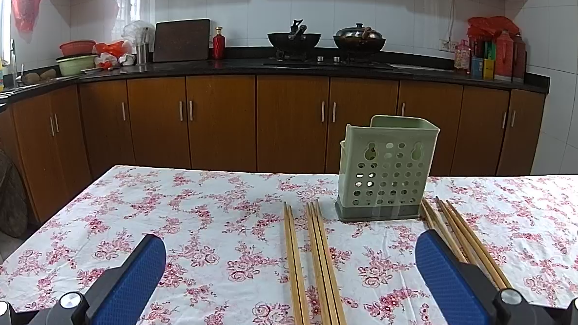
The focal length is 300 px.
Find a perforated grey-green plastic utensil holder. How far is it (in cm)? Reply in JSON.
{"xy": [388, 156], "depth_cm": 38.2}
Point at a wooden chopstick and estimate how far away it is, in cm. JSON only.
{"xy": [317, 209], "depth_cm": 43.7}
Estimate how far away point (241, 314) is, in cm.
24.9
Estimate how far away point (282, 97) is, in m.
1.507
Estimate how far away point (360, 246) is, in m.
0.358
